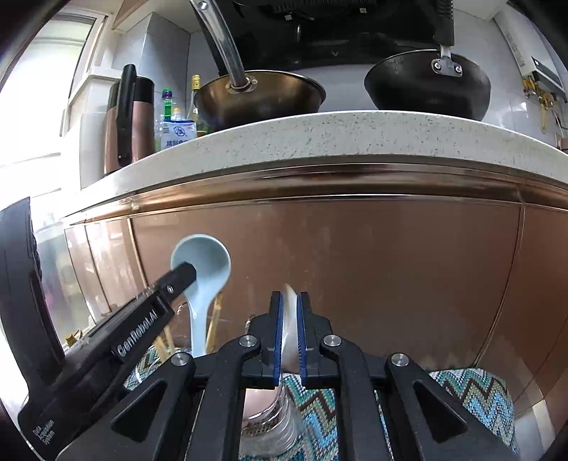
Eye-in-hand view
### Let me know the depth of the black wok located at (426, 85). Answer in meters. Round it.
0.27

### Okay, how far behind the surface at (425, 116) does the brass wok located at (259, 96) sit, in meters? Round it.
0.22

### Seen from the camera, which is farther off, the kettle located at (128, 121) or the surface at (422, 203)?
kettle located at (128, 121)

### Say the depth of the surface at (272, 321). Answer in meters. Round it.
0.09

### 0.5 m — is the surface at (326, 295) closer than that to the camera?
Yes

### I'm trying to figure out if the surface at (406, 81) or the surface at (244, 126) is closer to the camera. Which?
surface at (244, 126)

### Checking: how far is the surface at (214, 158) from my camera right now, in meters? Round it.
0.22

